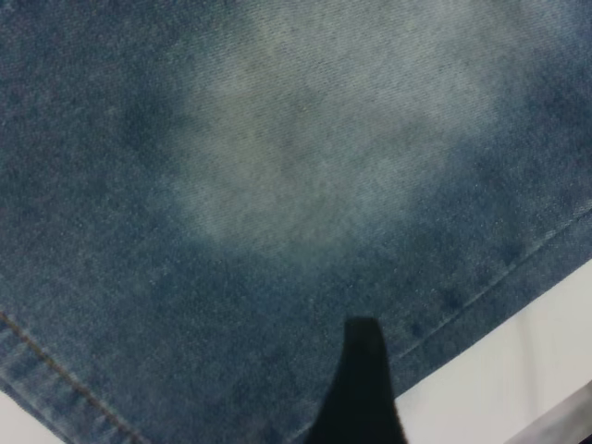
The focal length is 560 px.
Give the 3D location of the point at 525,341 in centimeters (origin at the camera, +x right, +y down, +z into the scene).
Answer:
(7.8, 3.9, 19.9)

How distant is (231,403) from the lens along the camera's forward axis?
0.176 meters

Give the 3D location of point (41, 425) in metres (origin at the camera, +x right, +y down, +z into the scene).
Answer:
(-0.078, 0.059, 0.171)

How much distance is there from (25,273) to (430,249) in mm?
121

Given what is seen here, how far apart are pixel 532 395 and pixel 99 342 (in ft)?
0.482

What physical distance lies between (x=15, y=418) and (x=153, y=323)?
5.1 cm

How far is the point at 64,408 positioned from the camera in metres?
0.167

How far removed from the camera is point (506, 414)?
0.201 meters

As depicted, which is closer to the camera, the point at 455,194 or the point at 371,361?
the point at 371,361

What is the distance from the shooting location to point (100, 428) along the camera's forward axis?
169 millimetres

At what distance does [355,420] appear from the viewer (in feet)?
0.282

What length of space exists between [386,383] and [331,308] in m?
0.080

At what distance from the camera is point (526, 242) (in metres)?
0.187

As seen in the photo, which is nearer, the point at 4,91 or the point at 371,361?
the point at 371,361

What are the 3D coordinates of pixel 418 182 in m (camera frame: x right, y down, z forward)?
(0.036, -0.014, 0.177)

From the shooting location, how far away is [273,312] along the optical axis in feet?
0.572

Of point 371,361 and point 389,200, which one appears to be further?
point 389,200

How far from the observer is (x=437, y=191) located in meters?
0.178

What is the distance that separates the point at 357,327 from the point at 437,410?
0.096 meters

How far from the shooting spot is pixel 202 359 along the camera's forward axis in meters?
0.173

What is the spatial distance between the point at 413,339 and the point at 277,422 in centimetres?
5.1
